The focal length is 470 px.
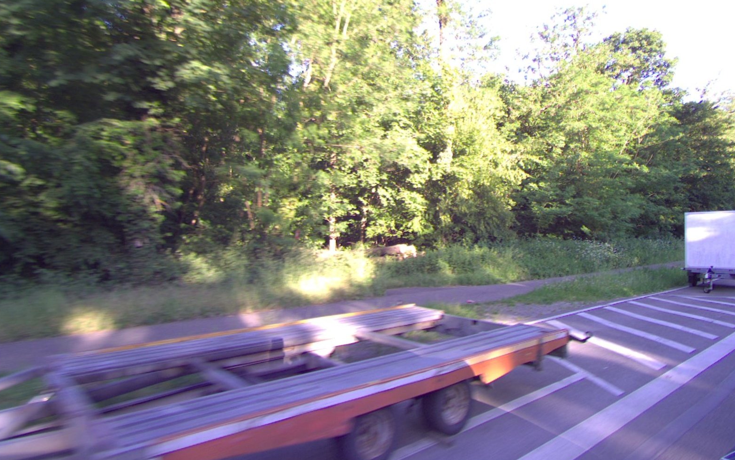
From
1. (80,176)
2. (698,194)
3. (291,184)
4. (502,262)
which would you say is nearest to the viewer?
(80,176)

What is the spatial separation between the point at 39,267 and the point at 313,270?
20.3ft

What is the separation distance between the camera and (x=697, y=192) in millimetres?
35970

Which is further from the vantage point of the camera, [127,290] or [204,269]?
[204,269]

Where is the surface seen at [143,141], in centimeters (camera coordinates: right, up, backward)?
(-467, 179, -964)

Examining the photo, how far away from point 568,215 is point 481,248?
8.81 metres

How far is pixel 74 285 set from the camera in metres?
8.92

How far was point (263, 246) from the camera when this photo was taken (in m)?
12.5

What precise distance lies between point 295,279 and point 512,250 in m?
8.94

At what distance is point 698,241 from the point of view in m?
13.0

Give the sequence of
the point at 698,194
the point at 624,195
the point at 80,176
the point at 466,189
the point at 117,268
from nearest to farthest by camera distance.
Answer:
the point at 80,176
the point at 117,268
the point at 466,189
the point at 624,195
the point at 698,194

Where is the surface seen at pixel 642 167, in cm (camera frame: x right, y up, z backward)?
(1457, 319, -2480)

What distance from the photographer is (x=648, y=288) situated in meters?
12.4

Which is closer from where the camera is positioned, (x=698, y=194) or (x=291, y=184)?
(x=291, y=184)

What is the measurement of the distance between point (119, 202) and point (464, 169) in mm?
13225

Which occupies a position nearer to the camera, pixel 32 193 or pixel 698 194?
pixel 32 193

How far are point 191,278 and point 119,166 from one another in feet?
9.00

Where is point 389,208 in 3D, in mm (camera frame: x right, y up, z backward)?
(1003, 961, -21490)

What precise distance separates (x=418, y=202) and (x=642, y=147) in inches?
709

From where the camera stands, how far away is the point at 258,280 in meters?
10.5

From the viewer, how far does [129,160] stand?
31.3ft

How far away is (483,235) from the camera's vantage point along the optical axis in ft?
64.6

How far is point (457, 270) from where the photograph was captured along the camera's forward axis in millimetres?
14944
